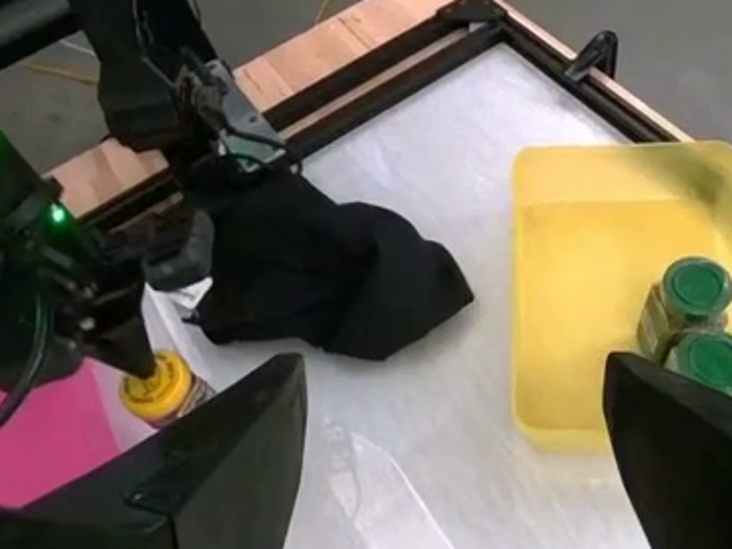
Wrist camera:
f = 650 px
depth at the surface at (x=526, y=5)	201.7 centimetres
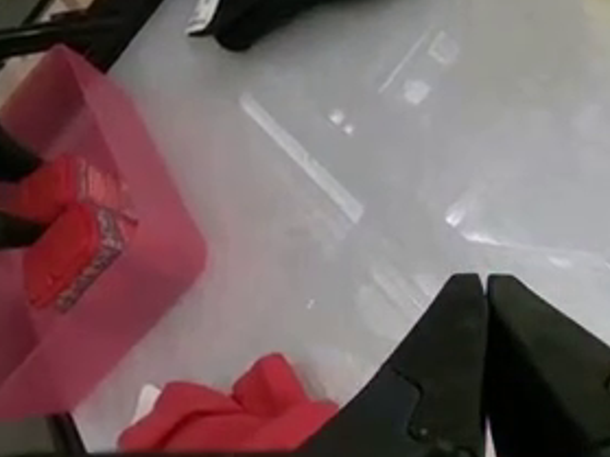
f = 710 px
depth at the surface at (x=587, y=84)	37.1 centimetres
